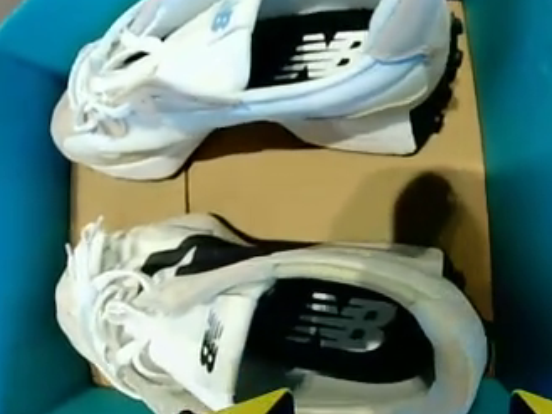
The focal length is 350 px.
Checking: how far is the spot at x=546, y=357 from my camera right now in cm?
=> 11.2 centimeters
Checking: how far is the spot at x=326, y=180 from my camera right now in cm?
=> 22.8 centimeters
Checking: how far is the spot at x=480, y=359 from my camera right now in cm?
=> 9.7 centimeters
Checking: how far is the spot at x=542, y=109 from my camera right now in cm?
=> 11.2 centimeters
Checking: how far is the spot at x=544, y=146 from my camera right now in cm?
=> 11.4 centimeters
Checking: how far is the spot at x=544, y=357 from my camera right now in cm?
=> 11.4 centimeters
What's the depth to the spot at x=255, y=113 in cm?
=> 15.5 centimeters
